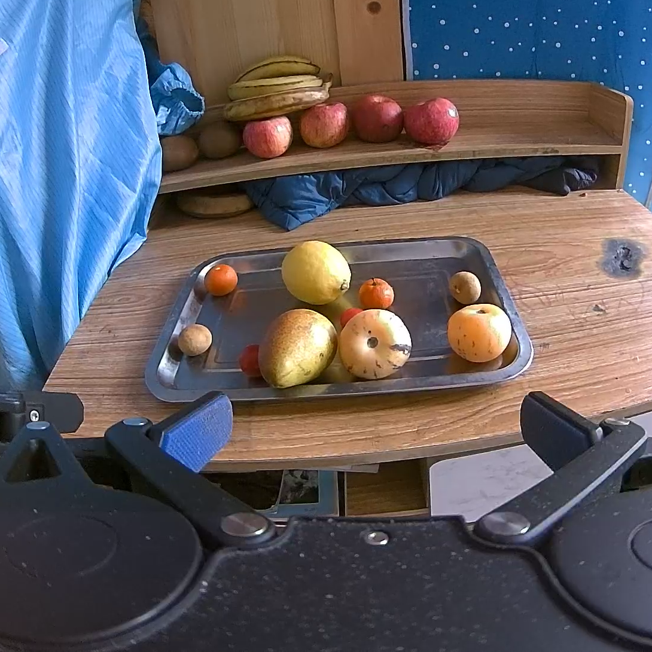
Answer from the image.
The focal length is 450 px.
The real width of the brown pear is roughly 2.1 in.
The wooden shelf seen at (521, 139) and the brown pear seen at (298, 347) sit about 16.9 in from each other.
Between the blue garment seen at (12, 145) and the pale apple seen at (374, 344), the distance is 15.8 in.
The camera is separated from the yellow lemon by 15.0 in.
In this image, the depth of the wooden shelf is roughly 21.9 in.
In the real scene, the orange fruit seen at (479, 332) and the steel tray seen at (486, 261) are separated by 5.0 in, point to point.
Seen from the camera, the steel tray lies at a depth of 16.6 in.
